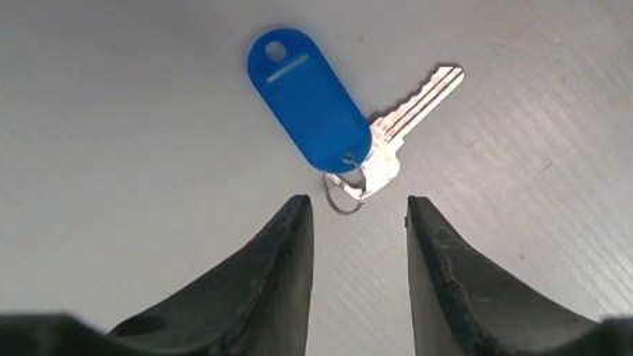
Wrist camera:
### As seen in the frame, on which horizontal side of the fingertips is the small key?
right

### Horizontally in the image, which side of the gripper is the blue tag on?
left

### Say the robot moves its gripper 7cm forward in the direction it's pointing. Would the fingertips end up short of where they'd be level with the small key? Write 1 for yes and 0 for no.
0

